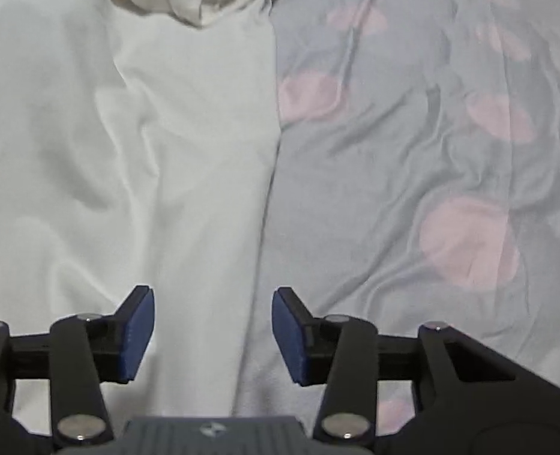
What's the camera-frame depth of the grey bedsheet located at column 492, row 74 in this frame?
Approx. 35.2 cm.
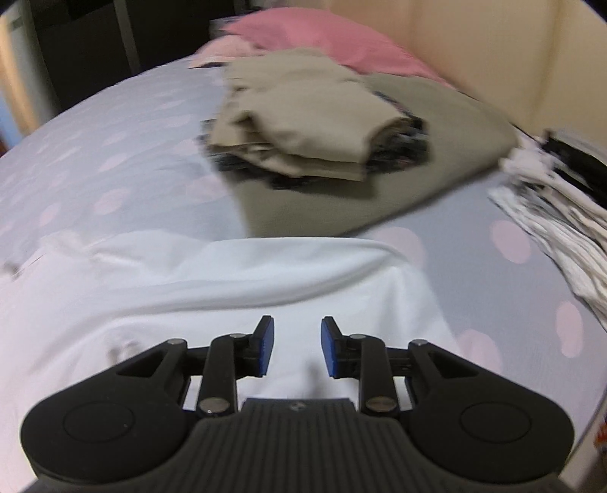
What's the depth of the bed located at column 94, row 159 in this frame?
Approx. 43.6 cm.
